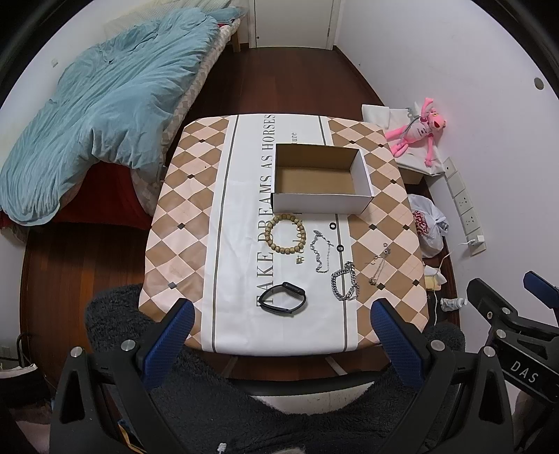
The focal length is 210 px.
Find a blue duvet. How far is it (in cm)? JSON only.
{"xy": [129, 93], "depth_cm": 36.2}
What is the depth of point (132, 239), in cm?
84.0
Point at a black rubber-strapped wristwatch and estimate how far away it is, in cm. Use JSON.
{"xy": [286, 286], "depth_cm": 35.2}
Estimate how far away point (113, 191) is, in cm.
49.0
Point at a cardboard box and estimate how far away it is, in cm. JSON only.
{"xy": [315, 178], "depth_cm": 44.0}
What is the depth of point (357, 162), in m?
0.405
